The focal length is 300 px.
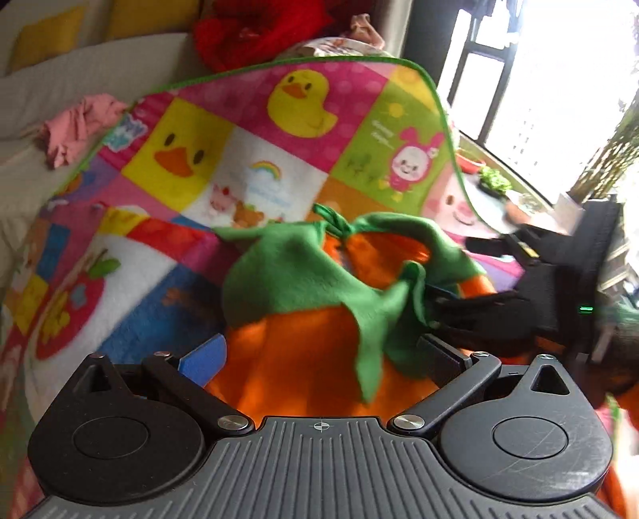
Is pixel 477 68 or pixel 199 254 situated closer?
pixel 199 254

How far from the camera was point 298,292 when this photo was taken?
0.622 feet

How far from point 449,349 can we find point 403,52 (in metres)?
1.02

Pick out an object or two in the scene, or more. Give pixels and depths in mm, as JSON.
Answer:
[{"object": "grey sofa", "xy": [100, 76], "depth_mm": 685}, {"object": "orange pumpkin costume", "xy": [303, 359], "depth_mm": 178}, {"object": "big play mat", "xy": [312, 132], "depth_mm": 452}]

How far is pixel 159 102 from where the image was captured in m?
0.50

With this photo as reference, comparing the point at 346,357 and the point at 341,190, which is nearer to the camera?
the point at 346,357

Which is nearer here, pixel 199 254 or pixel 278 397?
pixel 278 397

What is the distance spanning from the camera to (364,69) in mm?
415

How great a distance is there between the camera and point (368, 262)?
0.928ft

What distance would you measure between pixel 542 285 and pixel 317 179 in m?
0.39

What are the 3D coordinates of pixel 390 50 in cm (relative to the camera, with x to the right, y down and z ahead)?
(21.0, -63.1, 70.1)

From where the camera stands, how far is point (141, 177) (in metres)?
0.49

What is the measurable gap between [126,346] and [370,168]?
44.9 centimetres

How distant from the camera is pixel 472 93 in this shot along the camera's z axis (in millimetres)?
2350

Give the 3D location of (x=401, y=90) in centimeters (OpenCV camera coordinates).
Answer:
(13.7, -28.9, 42.4)

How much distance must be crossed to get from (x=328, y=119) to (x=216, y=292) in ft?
1.14

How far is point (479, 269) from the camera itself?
0.27 metres

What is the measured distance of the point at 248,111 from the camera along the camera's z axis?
1.505 feet
